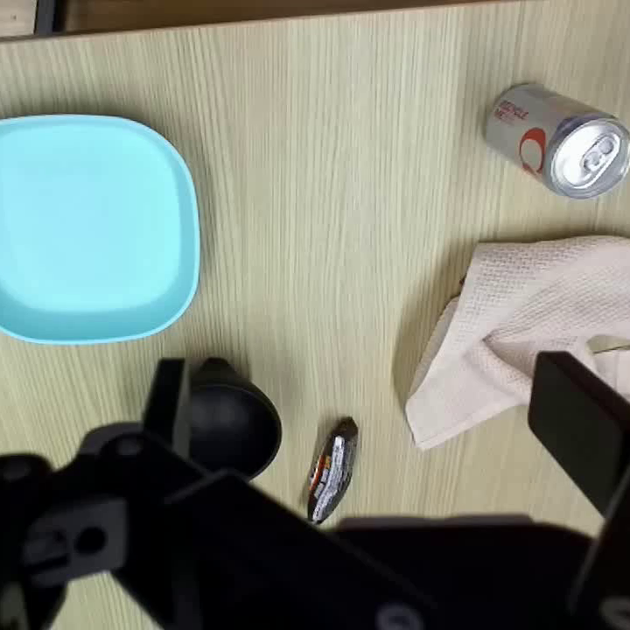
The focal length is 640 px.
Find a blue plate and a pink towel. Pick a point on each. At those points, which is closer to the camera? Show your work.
Blue plate: at (65, 186), depth: about 49.2 cm
Pink towel: at (555, 294), depth: about 56.4 cm
Compare the depths: 49.2 < 56.4
Closer: blue plate
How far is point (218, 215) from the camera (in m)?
0.517
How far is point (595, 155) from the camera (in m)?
0.407
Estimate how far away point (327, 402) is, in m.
0.624
